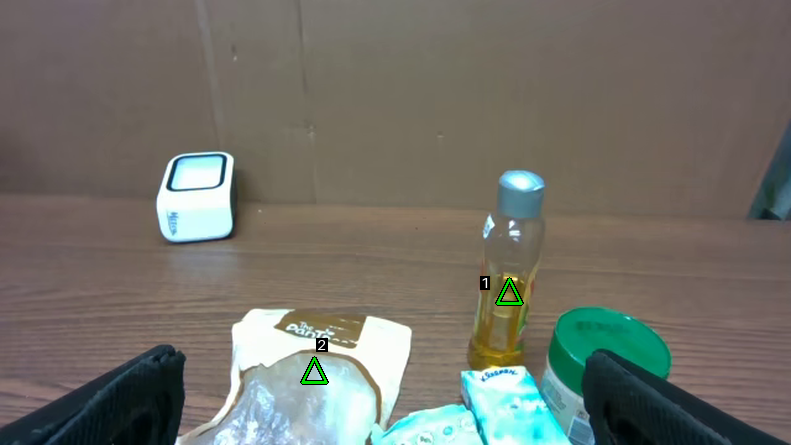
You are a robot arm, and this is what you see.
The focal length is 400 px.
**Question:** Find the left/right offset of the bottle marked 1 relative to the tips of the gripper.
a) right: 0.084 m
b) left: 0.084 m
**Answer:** a

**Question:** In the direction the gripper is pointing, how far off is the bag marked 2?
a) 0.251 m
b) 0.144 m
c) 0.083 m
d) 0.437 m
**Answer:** b

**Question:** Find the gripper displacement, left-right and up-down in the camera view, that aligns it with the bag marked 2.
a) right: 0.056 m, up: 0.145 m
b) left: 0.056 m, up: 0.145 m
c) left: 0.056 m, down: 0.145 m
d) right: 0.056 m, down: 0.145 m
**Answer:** c

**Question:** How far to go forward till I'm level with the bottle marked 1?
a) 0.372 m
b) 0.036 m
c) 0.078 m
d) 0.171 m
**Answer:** d

